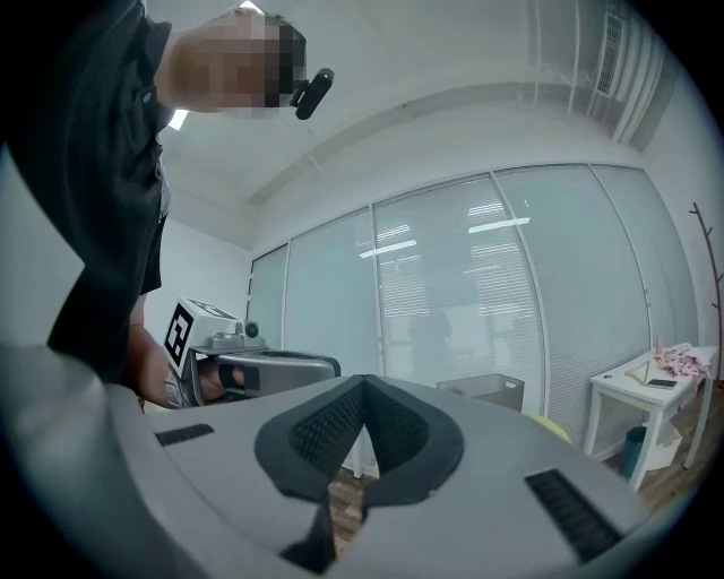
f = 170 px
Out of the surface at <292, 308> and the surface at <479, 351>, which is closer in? surface at <479, 351>
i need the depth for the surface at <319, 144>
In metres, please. 1.67
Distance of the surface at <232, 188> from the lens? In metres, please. 2.15
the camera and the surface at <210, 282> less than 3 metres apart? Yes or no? yes
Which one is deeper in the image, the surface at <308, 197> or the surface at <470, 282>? surface at <308, 197>
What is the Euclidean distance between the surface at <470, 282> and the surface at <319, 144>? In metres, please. 2.20
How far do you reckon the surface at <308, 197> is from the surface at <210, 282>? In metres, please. 1.69
